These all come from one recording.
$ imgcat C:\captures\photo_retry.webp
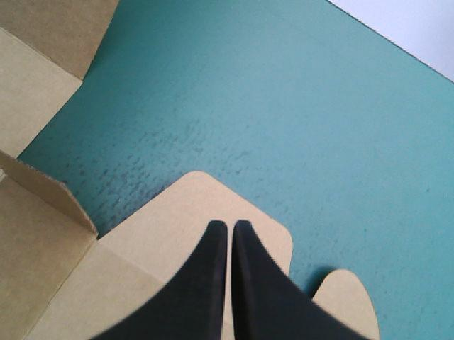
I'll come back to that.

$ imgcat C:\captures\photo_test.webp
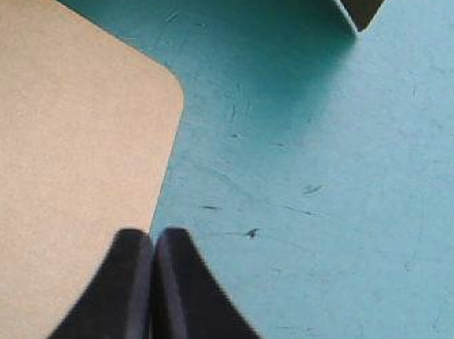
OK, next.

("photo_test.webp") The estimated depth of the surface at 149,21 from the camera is 29.8 centimeters.
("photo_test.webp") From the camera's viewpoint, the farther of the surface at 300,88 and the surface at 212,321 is the surface at 300,88.
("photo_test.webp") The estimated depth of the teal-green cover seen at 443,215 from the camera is 29.2 centimeters.
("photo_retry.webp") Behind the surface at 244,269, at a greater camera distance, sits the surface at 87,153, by 22.5 centimeters.
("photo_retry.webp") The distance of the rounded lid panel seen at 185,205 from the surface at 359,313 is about 19.4 centimeters.
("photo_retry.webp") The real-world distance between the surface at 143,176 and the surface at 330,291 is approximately 20.7 centimeters.
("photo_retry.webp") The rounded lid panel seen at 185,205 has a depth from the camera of 31.9 centimeters.
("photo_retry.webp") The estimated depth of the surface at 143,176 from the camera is 31.9 centimeters.
